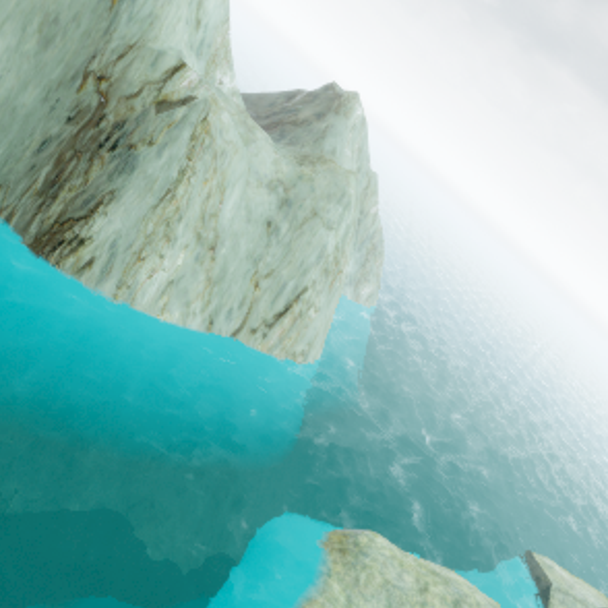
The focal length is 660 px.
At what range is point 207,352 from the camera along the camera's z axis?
909 inches

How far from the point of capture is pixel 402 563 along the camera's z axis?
58.5ft

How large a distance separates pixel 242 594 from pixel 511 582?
14.9 m

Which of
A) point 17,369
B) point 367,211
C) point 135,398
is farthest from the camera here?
point 367,211

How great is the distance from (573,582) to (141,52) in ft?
82.4

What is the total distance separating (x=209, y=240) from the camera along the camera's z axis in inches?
847

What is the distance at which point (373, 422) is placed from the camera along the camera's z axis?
54495mm

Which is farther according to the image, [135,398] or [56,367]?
[135,398]

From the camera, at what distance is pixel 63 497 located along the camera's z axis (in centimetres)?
2044

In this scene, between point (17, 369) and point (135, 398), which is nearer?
point (17, 369)

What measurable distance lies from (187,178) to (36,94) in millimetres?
4692

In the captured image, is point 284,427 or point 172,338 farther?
point 284,427

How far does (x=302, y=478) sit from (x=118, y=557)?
14.2 metres

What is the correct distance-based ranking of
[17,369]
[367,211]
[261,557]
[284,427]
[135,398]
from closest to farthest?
[261,557] → [17,369] → [135,398] → [284,427] → [367,211]

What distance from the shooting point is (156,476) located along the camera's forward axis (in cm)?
2265

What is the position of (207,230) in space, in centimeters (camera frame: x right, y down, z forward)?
(-308, -220, 2135)

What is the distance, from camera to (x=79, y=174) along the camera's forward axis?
19.3m

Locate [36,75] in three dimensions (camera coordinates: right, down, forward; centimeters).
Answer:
(-748, -623, 1907)

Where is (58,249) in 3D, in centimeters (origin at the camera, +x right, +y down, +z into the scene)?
(-710, -147, 1925)

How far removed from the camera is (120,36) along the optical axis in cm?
1936

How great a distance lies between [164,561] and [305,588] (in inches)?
367

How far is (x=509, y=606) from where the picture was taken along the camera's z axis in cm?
2329

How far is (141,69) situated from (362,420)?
26317 millimetres
